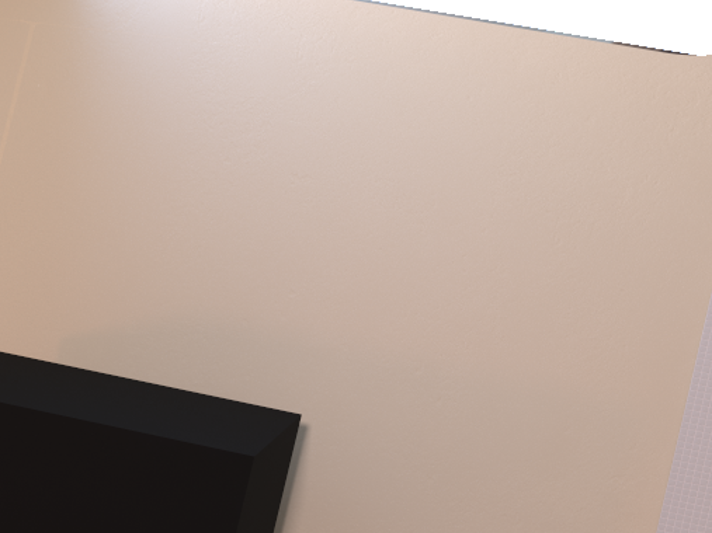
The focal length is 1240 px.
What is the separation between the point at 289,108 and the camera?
3577 millimetres

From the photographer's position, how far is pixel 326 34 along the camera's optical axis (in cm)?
358

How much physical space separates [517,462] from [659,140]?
0.98m

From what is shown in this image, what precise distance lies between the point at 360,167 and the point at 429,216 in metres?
0.24

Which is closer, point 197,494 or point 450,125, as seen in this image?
point 197,494

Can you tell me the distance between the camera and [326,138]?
3.57 m

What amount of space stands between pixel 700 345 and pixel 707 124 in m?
0.62

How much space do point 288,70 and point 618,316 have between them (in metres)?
1.17

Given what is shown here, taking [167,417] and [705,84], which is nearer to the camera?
[167,417]

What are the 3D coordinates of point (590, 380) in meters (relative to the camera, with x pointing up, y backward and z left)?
(-0.32, -3.50, -0.65)

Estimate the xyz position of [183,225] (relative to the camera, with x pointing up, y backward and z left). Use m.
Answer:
(0.12, -3.59, 0.50)

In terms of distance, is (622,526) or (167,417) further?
(622,526)

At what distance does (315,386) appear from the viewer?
355 centimetres

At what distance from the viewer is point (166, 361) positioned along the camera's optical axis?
141 inches

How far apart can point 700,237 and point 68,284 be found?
180cm

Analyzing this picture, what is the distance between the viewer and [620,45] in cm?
352

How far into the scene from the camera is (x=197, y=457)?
8.05ft

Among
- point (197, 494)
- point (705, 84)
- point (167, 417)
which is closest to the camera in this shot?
point (197, 494)

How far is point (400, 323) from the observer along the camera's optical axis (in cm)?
354

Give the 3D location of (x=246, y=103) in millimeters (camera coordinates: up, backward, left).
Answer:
(474, -3588, 318)

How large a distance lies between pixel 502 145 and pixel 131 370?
1.25m

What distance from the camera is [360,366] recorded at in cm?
355

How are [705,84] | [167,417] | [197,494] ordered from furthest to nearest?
[705,84]
[167,417]
[197,494]
